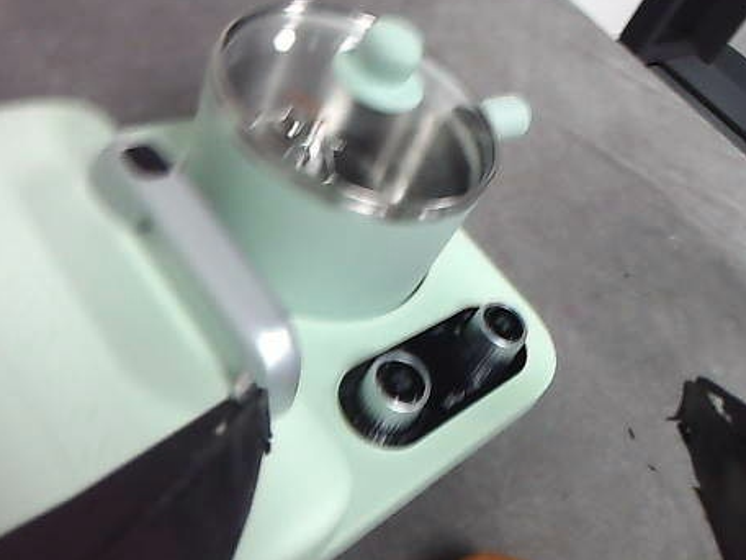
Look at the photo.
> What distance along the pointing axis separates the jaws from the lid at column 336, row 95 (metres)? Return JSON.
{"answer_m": 0.270}
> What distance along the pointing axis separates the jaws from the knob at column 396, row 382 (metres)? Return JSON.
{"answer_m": 0.217}
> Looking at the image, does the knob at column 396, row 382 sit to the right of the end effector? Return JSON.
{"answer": false}
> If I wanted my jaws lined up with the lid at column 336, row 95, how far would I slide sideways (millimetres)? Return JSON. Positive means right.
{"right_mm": -72}
